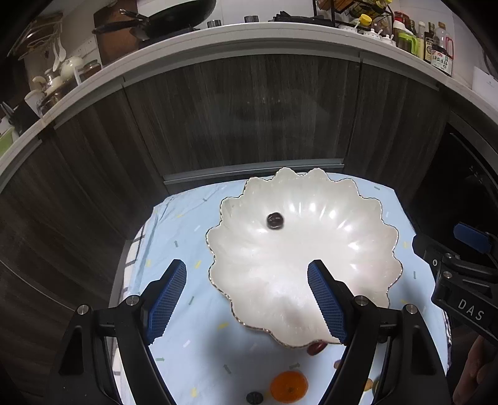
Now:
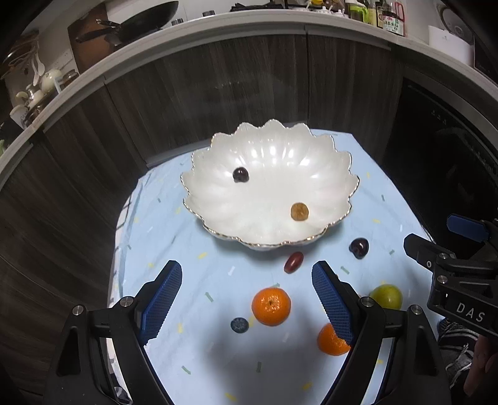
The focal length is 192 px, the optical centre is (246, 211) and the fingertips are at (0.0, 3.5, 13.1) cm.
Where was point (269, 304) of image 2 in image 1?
[289, 392]
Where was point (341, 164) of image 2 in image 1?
[385, 241]
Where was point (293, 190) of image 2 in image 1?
[329, 255]
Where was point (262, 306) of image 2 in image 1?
[281, 391]
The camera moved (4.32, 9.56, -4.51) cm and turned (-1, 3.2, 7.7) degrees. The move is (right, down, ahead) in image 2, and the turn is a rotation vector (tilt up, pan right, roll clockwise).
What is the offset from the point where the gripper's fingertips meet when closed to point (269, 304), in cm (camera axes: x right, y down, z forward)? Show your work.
In image 1: (289, 392)
Lens distortion: too large to triangulate
Estimated depth ≈ 19.9 cm
Right of the camera ≈ 2.7 cm
Down from the camera ≈ 10.6 cm
Offset = (right, down, depth) - fingertips = (2.7, 10.6, 19.9) - (0.0, 3.5, 13.1) = (2.7, 7.1, 6.8) cm
If I closed now, would that point be between the fingertips? no
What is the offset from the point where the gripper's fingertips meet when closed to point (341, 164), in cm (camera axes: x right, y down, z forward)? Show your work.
In image 1: (385, 241)
Lens distortion: too large to triangulate
Estimated depth ≈ 29.7 cm
Right of the camera ≈ 16.5 cm
Down from the camera ≈ -8.2 cm
Offset = (right, down, depth) - fingertips = (16.5, -8.2, 29.7) - (0.0, 3.5, 13.1) = (16.5, -11.7, 16.6) cm
If I closed now, would that point be between the fingertips? no
